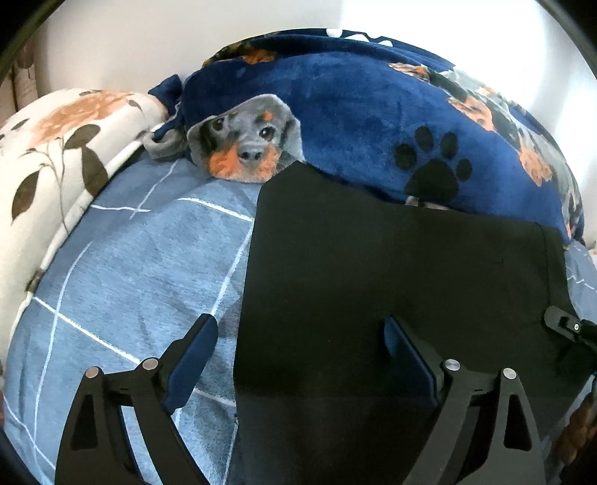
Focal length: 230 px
(1) From the camera's point of view, is the blue checked bed at column 131, row 261 more than 20 cm away? (Y/N)
Solution: N.
(2) What depth does the camera see the black pants at column 392, row 269 at? Report lengths in cm. No need to be exact. Digits only.
Solution: 12
(3) Does the spot at column 443, row 174 fall at a range of less than 9 cm from the camera? (Y/N)
Solution: N.
(4) Camera-to-spot at column 413, row 214 range? Report lengths in cm. No need to be exact. Digits only.
Solution: 15
